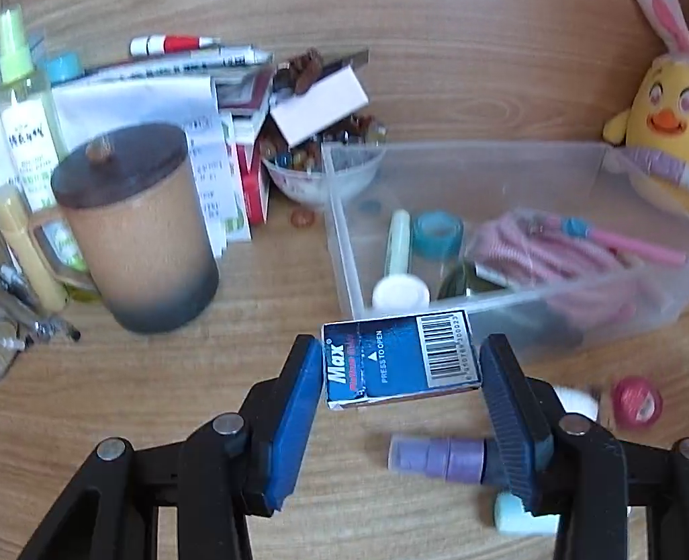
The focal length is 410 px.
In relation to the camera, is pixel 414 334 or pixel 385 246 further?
pixel 385 246

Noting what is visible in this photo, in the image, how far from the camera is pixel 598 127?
1.318 ft

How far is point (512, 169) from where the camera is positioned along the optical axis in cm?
30.8

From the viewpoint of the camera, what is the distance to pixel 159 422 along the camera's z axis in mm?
213

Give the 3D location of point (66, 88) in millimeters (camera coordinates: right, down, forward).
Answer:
(-183, -113, 199)

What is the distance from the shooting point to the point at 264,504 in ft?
0.220

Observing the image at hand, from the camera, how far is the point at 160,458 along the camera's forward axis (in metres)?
0.076

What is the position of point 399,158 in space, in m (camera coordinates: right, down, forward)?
(0.040, -0.089, 0.292)

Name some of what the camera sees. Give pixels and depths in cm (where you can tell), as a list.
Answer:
- pink coiled cord (544, 245)
- pale blue tube (521, 517)
- clear plastic bin (659, 278)
- tabletop (269, 292): 28.8 cm
- brown lidded mug (142, 224): 20.3 cm
- purple-capped dark bottle (437, 461): 17.6 cm

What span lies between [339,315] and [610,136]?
0.378 m

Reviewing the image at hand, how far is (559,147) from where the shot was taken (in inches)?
11.69

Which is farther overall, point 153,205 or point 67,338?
point 67,338

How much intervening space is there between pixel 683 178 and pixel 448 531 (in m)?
0.348

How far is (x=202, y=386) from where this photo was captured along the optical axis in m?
0.232

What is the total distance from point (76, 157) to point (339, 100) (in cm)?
19.7

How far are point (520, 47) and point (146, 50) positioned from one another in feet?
1.179

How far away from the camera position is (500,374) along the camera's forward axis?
0.091 m

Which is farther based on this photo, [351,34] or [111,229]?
[351,34]
